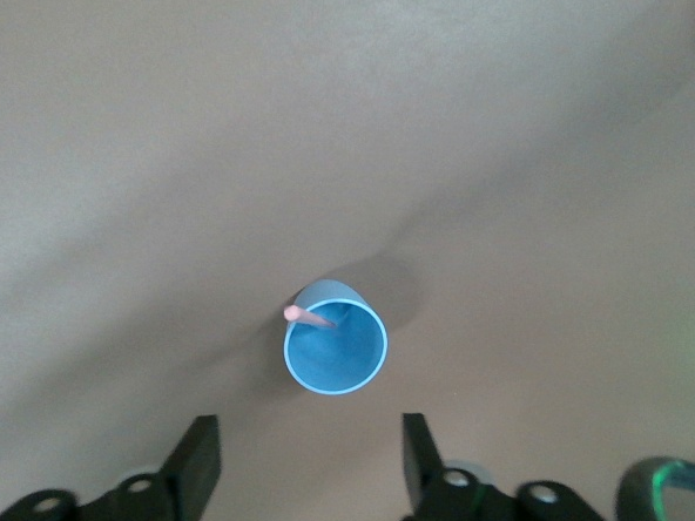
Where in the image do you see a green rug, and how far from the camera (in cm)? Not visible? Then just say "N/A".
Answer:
N/A
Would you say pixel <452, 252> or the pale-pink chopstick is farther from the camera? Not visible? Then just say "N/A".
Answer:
My answer is pixel <452, 252>.
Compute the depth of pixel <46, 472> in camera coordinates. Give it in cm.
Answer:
About 44.2 cm from the camera.
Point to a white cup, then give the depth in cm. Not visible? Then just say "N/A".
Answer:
N/A
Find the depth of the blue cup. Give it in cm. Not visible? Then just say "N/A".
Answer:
41.4 cm from the camera.
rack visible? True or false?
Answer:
False.
